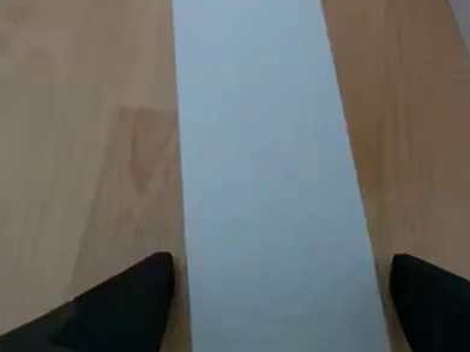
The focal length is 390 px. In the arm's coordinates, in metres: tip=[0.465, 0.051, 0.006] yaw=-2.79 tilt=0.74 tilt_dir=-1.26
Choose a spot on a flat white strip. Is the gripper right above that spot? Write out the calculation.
Flat white strip: pixel (271, 192)
Going straight down, the gripper lands at: (283, 271)
Error right in the image ≈ -0.003 m
Error up in the image ≈ 0.024 m
Image right, in the arm's axes = (cos(yaw), sin(yaw)) = (cos(-2.79), sin(-2.79)) = (-0.939, -0.344)
Image up, in the arm's axes = (-sin(yaw), cos(yaw)) = (0.344, -0.939)
Move = error right × image right + error up × image up = -0.003 × (-0.939, -0.344) + 0.024 × (0.344, -0.939) = (0.011, -0.022) m
Target = tip + move = (0.465, 0.051) + (0.011, -0.022) = (0.476, 0.029) m
Distance to move = √(0.011² + (-0.022)²) = 0.025 m
Lined up (within 0.02 m)? 0.025 ≥ 0.02, so no
